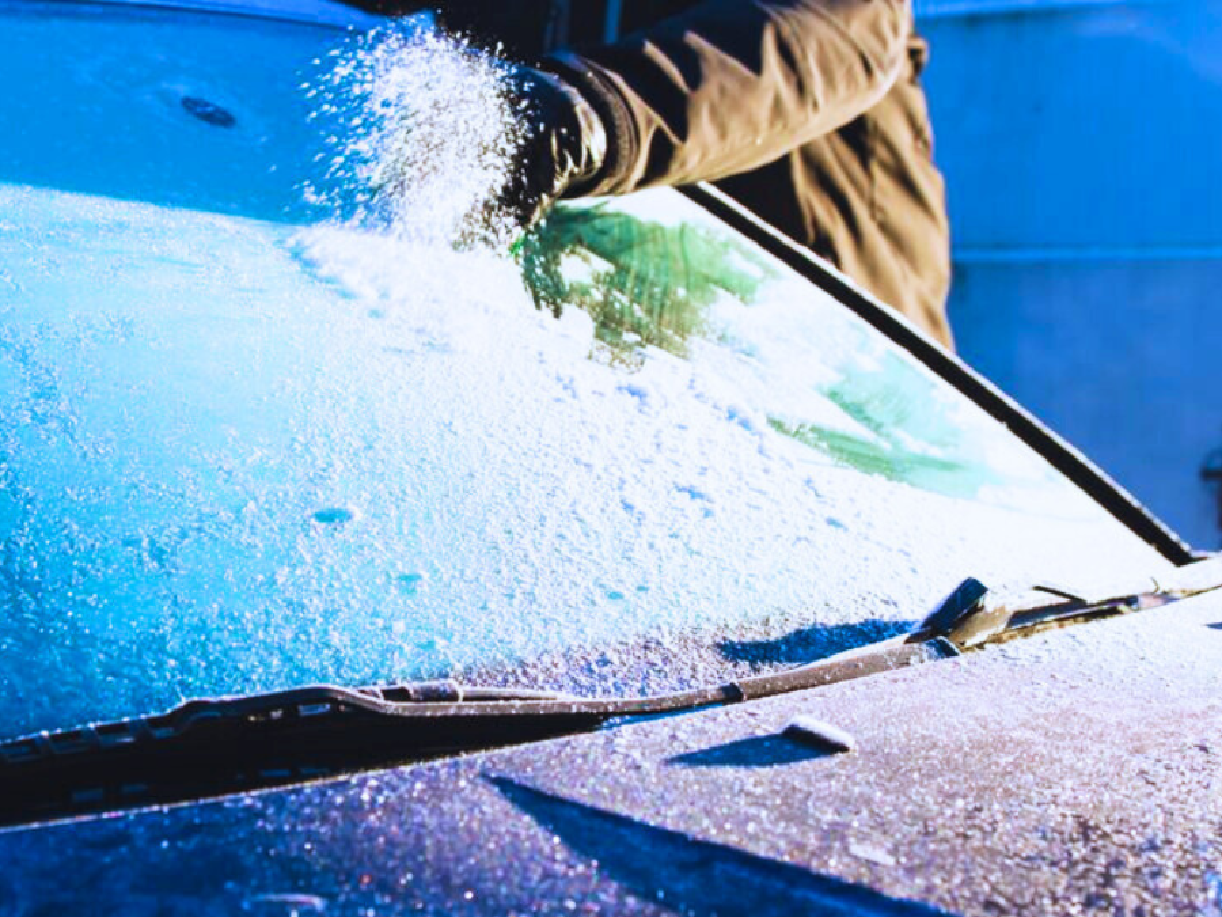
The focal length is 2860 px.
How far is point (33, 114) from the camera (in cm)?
215.7
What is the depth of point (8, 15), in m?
2.29
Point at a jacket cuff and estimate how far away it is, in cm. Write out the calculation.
Pixel: (608, 120)
Opposite edges: (577, 56), (618, 192)
Size in pixels = sqrt((618 - 577)^2 + (192 - 56)^2) = 142 px
Physical size ≈ 12.7 cm
Depth = focal length * physical size / size in pixels = 2860 * 12.7 / 142 = 255.8 cm
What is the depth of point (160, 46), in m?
2.34
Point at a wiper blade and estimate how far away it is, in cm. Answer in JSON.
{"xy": [219, 760], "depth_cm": 168.3}
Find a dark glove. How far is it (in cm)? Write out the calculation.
Pixel: (549, 146)
Opposite edges: (530, 227), (561, 79)
Size in pixels = sqrt((561 - 530)^2 + (227 - 79)^2) = 151 px
Physical size ≈ 12.9 cm
Depth = focal length * physical size / size in pixels = 2860 * 12.9 / 151 = 244.3 cm
